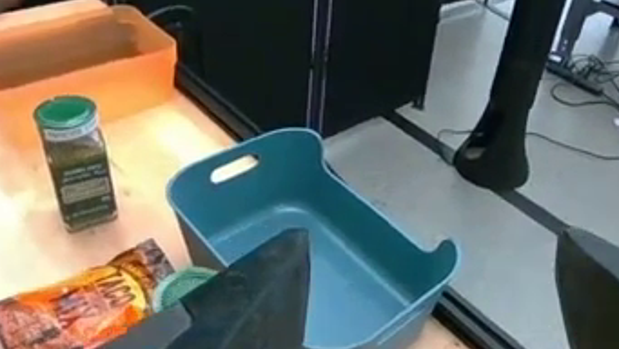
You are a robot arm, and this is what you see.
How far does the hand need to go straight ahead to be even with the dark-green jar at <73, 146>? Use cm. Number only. 32.2
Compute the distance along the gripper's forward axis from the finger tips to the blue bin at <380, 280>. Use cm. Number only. 31.7
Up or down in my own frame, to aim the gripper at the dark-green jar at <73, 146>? down
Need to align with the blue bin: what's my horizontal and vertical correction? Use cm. left: 0.9, down: 21.5
